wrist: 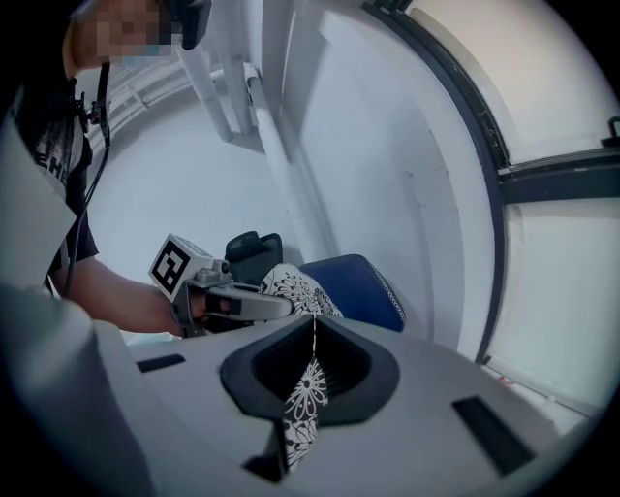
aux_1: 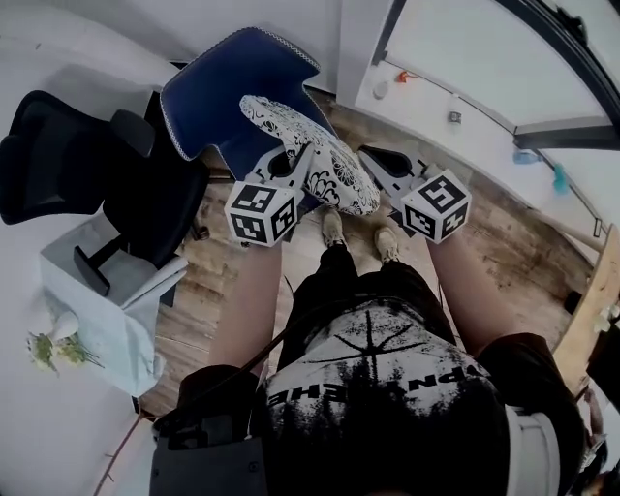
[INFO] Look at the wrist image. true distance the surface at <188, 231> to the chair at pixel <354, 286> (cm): 144
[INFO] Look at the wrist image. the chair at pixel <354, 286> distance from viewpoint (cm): 45
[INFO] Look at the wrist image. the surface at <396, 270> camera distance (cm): 48
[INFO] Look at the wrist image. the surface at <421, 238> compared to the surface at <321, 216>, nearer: surface at <421, 238>
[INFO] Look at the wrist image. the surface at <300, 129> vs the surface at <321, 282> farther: surface at <300, 129>
